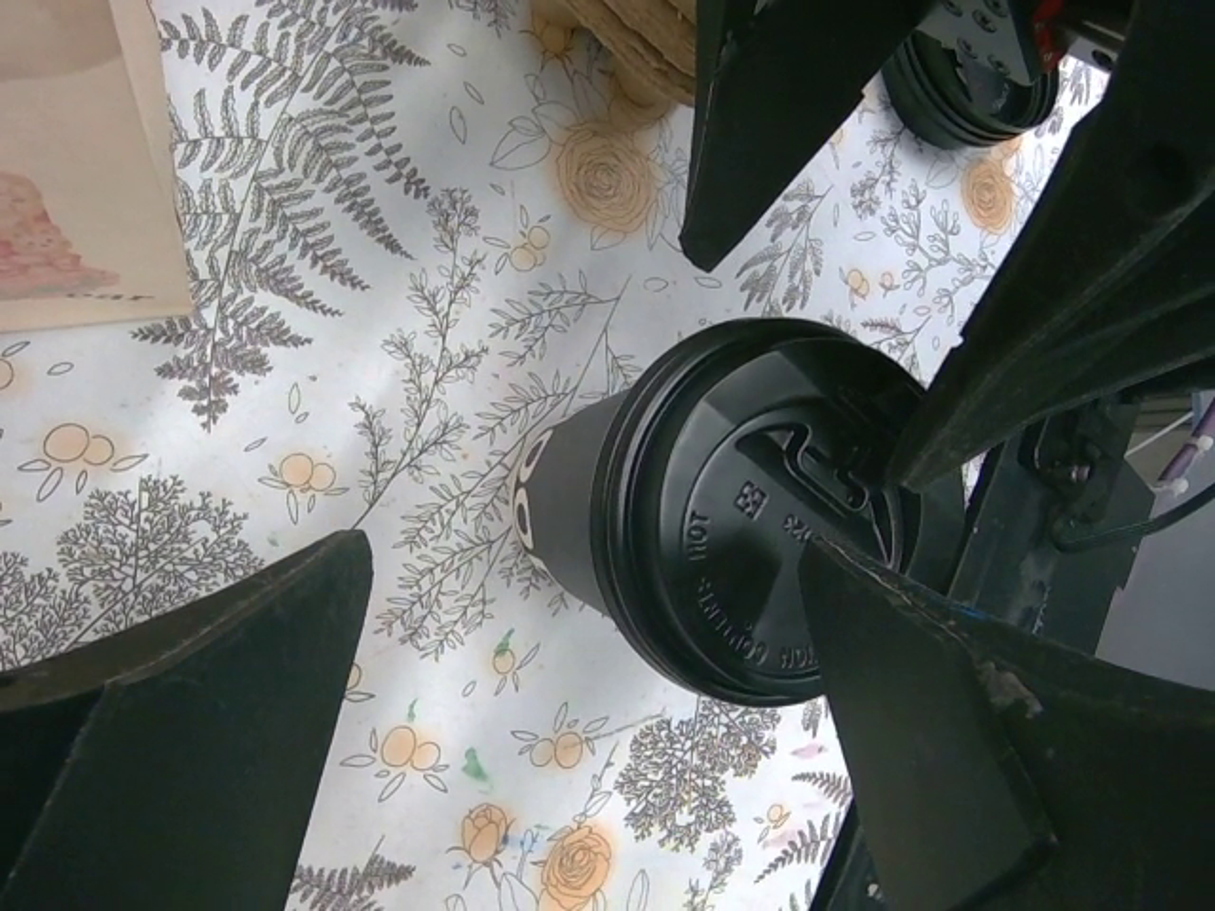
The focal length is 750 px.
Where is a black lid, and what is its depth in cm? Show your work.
Position in the image: (752, 437)
Edge pixels: (670, 674), (840, 334)
Apparent size = sqrt((840 - 670)^2 + (674 - 334)^2) = 380 px
Actual size: about 8.3 cm
Depth = focal length * actual size / apparent size = 750 * 8.3 / 380 = 16.4 cm
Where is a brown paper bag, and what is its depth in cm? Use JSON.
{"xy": [90, 232], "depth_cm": 14.2}
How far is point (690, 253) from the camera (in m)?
0.206
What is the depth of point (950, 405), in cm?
14.0
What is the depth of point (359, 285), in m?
0.238
